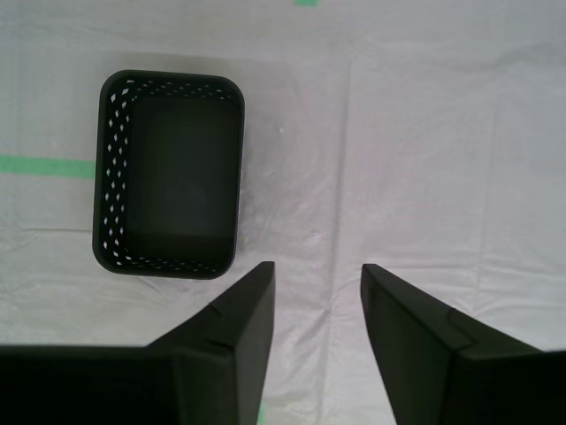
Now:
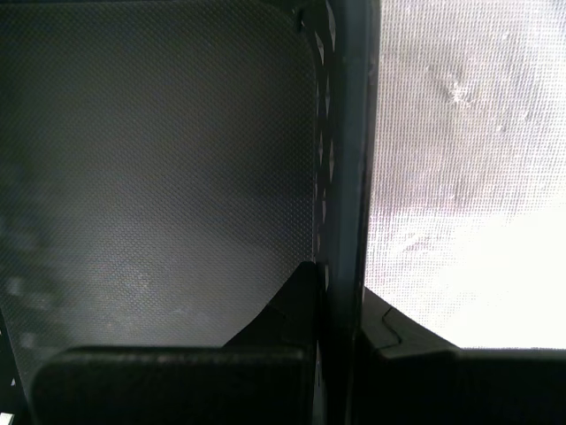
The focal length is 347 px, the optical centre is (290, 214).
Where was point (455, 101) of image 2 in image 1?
[281, 132]
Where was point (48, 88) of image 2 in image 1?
[166, 118]
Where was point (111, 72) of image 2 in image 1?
[186, 116]
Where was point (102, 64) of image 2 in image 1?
[184, 113]
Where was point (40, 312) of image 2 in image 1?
[142, 191]
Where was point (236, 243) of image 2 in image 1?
[215, 169]
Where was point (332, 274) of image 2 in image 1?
on the gripper
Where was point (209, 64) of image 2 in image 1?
[214, 116]
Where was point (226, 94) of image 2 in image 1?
[218, 125]
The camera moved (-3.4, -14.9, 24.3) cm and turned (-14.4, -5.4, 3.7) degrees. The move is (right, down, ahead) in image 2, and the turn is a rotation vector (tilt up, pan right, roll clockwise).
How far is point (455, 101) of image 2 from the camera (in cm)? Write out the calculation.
In image 1: (281, 132)
Lens distortion: small
Corrected for the turn = (281, 132) rotated by (14.4, 5.4, -3.7) degrees = (306, 31)
Parallax in x = 306 - 455 = -149 px
Pixels from centre = 306 - 290 = 16 px
Depth = (focal length · move right - pixels from centre · move ahead) / parallax = (347 · (-3.4) - 16 · 24.3) / (-149) = (-1179.8 - 388.8) / (-149) = -1568.6 / (-149) = 10.5 cm
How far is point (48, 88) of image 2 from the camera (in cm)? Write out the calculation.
In image 1: (166, 118)
Lens distortion: small
Corrected for the turn = (166, 118) rotated by (14.4, 5.4, -3.7) degrees = (182, 28)
Parallax in x = 182 - 48 = 134 px
Pixels from centre = 182 - 290 = -108 px
Depth = (focal length · move right - pixels from centre · move ahead) / parallax = (347 · (-3.4) - (-108) · 24.3) / 134 = (-1179.8 - (-2624.4)) / 134 = 1444.6 / 134 = 10.8 cm
